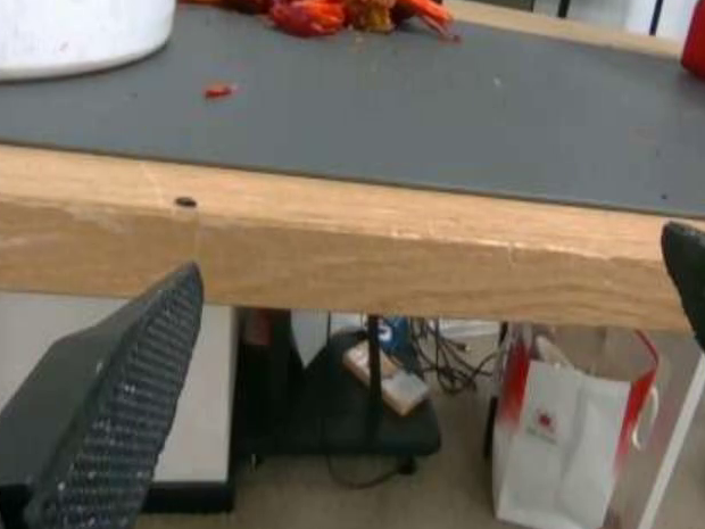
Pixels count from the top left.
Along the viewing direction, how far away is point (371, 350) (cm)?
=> It's about 117.3 centimetres away.
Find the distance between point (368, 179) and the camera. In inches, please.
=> It's roughly 7.4 inches from the lens.
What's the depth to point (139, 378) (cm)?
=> Estimated at 9.2 centimetres.
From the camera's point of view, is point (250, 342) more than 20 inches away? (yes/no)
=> yes
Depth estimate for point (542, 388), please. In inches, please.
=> Somewhere near 40.8 inches.
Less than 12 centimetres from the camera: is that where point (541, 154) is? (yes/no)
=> no
